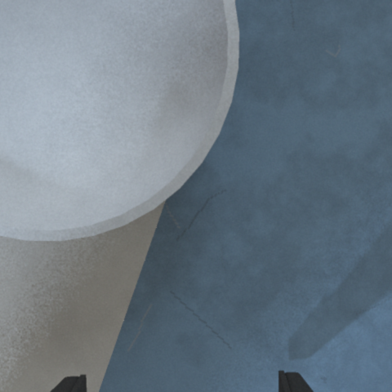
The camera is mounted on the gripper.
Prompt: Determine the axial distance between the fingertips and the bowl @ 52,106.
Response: The forward offset of the bowl @ 52,106 from the gripper's fingertips along the approach axis is 5 millimeters.

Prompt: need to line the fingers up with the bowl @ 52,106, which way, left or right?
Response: To bring the tool in line with the bowl @ 52,106, nudge it left.

